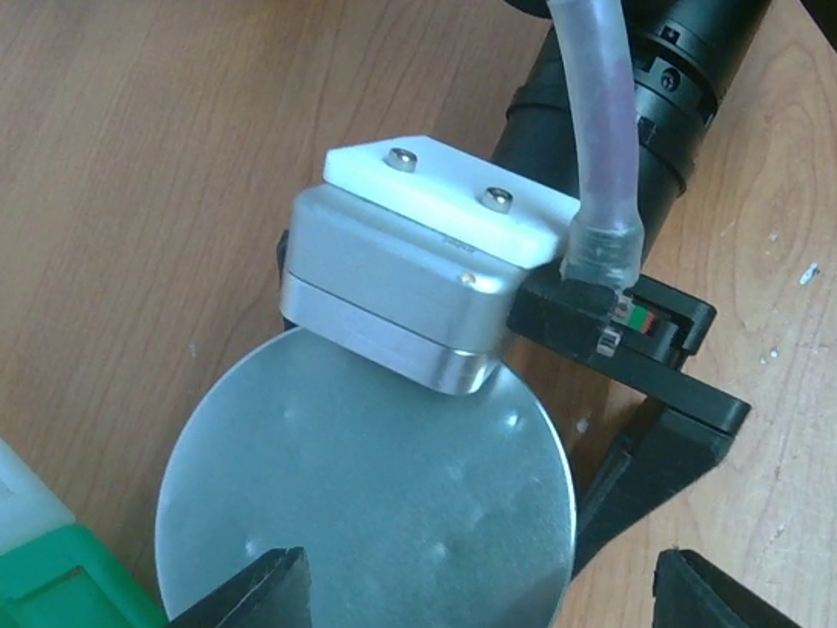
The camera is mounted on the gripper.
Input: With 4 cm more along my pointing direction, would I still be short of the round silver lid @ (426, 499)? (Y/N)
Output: N.
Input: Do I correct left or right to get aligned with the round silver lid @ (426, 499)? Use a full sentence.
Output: Relative to the end effector, the round silver lid @ (426, 499) falls on the left.
